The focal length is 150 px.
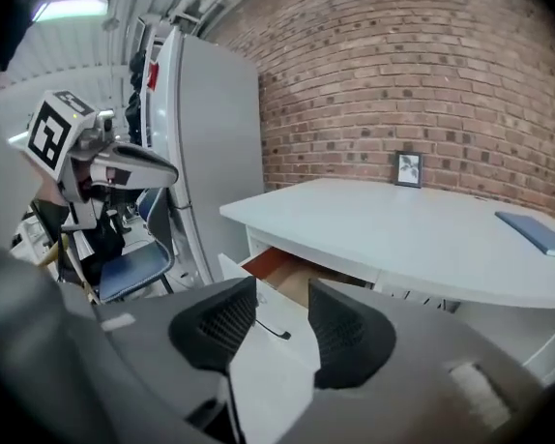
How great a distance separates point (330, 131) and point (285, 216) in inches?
23.90

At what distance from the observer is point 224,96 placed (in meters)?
0.55

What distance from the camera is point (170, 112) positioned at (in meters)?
0.40

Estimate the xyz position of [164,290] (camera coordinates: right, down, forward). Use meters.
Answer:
(-0.847, 0.537, 0.918)

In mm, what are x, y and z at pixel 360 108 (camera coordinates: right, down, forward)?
(372, -498, 486)

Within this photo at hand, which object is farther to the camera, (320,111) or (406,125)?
(320,111)

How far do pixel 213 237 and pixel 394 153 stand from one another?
934 mm

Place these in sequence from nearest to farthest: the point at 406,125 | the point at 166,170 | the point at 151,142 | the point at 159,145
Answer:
the point at 166,170 < the point at 406,125 < the point at 159,145 < the point at 151,142

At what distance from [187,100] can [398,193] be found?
0.87 metres

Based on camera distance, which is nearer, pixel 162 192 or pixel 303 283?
pixel 303 283

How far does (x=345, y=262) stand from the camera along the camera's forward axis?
23.1 cm

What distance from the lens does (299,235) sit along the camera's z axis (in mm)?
199

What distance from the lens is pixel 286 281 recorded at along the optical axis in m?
0.43

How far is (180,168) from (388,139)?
0.88 meters

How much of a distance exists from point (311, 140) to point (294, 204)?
553 millimetres

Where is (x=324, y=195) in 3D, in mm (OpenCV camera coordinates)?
(129, -71, 385)

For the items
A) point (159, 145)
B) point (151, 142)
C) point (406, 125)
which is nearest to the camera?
point (406, 125)

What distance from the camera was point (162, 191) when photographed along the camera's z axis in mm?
528

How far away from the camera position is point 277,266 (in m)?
0.48

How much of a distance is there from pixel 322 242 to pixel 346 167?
0.61 metres

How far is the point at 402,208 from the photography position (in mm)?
259

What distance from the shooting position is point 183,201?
0.56 metres

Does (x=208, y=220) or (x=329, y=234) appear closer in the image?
(x=329, y=234)
